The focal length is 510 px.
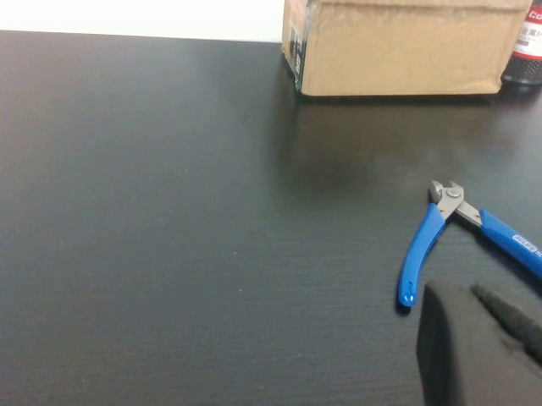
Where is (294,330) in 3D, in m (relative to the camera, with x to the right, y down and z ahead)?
(0.014, 0.063, 0.268)

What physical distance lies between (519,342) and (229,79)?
17.84 inches

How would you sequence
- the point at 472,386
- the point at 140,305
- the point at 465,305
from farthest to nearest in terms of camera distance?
1. the point at 140,305
2. the point at 465,305
3. the point at 472,386

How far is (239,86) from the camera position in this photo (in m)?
0.492

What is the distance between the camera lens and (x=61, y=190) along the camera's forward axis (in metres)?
0.351

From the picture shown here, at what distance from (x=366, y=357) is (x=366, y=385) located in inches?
0.62

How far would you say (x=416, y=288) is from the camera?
0.942ft

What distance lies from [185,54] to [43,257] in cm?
31.4

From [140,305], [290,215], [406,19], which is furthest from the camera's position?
[406,19]

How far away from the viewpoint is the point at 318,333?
26.7 cm

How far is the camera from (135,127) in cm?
42.2

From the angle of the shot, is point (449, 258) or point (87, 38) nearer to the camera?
point (449, 258)

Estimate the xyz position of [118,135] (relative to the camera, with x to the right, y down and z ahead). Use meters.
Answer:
(-0.119, -0.059, 0.410)

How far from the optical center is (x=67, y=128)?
41.5 cm

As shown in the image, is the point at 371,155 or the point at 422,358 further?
the point at 371,155

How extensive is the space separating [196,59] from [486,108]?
289 mm

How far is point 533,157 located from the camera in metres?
0.410

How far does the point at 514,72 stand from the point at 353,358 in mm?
397

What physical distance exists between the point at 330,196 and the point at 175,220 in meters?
0.109

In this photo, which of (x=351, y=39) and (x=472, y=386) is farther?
(x=351, y=39)

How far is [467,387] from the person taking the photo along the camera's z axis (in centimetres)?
7.0

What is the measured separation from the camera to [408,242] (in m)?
0.328

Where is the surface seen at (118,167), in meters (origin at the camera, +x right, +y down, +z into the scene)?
(-0.109, -0.031, 0.375)
